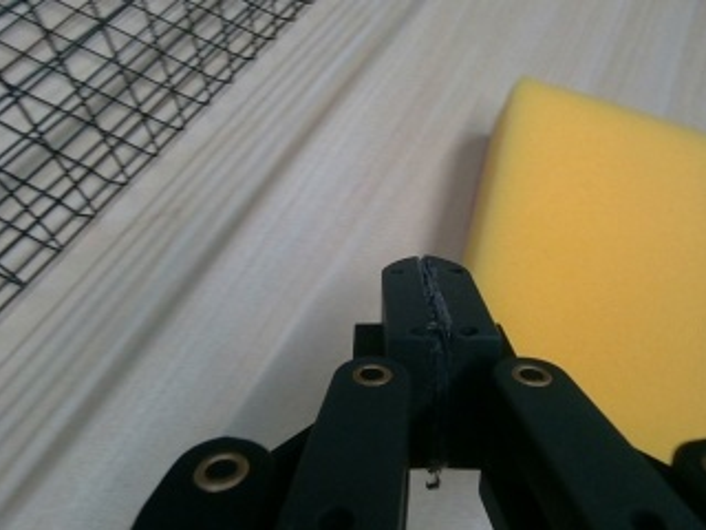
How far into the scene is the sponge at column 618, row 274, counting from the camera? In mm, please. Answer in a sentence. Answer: The sponge at column 618, row 274 lies at roughly 119 millimeters from the camera.
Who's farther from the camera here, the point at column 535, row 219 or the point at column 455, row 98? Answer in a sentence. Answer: Between the point at column 535, row 219 and the point at column 455, row 98, the greater distance from the camera belongs to the point at column 455, row 98.
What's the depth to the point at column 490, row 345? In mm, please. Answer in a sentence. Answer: From where the picture was taken, the point at column 490, row 345 is about 75 millimeters away.
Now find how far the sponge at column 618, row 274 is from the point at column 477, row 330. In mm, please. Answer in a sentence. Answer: Between the point at column 477, row 330 and the sponge at column 618, row 274, the distance is 64 millimeters.
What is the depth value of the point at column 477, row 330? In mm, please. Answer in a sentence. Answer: Measured from the camera, the point at column 477, row 330 is 77 millimeters away.
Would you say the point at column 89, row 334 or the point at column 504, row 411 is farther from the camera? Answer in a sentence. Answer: Comparing how far the point at column 89, row 334 and the point at column 504, row 411 are from the camera, the farther is the point at column 89, row 334.
